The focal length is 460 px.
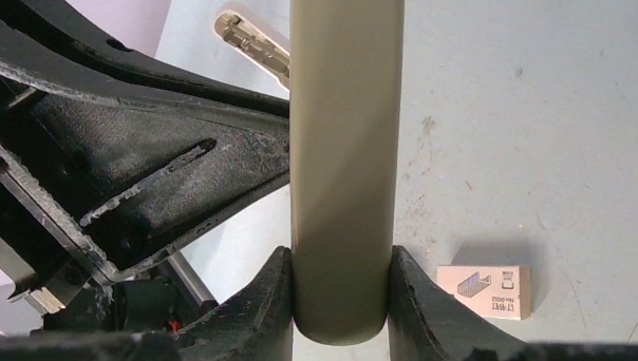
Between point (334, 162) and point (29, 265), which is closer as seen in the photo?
point (334, 162)

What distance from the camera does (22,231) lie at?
0.146 m

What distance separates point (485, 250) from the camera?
28.2 cm

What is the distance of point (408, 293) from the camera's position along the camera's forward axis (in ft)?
0.323

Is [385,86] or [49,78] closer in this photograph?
[385,86]

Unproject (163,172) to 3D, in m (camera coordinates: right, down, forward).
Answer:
(-0.050, -0.002, 0.149)

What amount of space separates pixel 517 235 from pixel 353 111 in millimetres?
200

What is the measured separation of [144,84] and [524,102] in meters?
0.221

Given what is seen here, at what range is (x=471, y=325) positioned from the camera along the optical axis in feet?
0.260

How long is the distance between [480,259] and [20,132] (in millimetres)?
248

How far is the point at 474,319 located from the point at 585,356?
55mm

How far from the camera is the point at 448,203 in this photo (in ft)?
1.002

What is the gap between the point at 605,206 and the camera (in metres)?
0.235

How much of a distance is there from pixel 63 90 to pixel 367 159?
0.088 metres

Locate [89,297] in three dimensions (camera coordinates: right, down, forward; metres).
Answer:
(-0.231, 0.118, 0.465)

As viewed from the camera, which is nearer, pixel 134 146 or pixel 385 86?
pixel 385 86

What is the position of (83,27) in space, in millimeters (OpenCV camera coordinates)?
(-81, -52, 163)

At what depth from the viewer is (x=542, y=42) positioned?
27.2 centimetres

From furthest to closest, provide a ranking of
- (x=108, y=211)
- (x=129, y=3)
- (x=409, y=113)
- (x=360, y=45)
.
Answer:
(x=129, y=3) → (x=409, y=113) → (x=108, y=211) → (x=360, y=45)

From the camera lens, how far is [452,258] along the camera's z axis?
11.75 inches

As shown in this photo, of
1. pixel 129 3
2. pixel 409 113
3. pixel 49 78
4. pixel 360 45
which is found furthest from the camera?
pixel 129 3

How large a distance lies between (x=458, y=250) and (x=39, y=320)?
15.45 inches

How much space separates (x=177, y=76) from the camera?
157 mm
